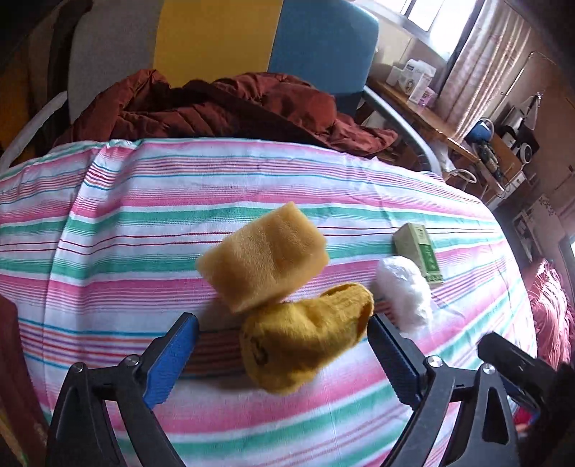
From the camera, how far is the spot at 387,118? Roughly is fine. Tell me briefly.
Roughly 579 mm from the viewpoint.
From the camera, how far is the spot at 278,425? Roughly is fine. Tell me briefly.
Roughly 116 mm from the viewpoint.
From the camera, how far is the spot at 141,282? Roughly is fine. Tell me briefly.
Roughly 139 mm from the viewpoint.
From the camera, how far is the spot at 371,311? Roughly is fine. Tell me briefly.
Roughly 113 mm from the viewpoint.
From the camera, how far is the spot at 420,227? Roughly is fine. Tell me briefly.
Roughly 209 mm from the viewpoint.
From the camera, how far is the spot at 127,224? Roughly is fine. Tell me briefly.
Roughly 155 mm from the viewpoint.
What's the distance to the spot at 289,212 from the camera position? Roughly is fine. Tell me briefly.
About 116 mm.
